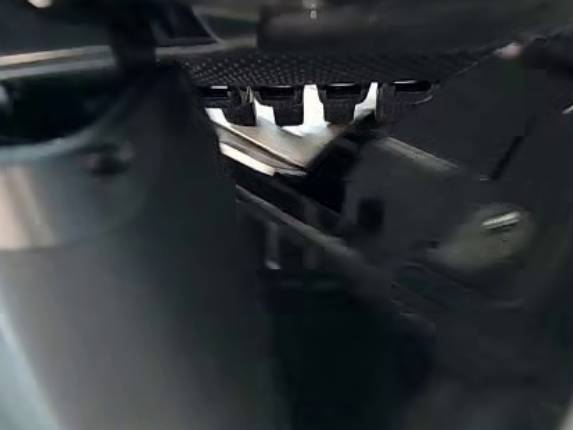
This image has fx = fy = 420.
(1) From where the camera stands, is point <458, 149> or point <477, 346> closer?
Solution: Point <477, 346> is nearer.
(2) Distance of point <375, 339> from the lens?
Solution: About 0.137 m.
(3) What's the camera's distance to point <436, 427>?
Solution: Maybe 0.122 m.
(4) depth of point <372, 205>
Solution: Around 0.158 m.
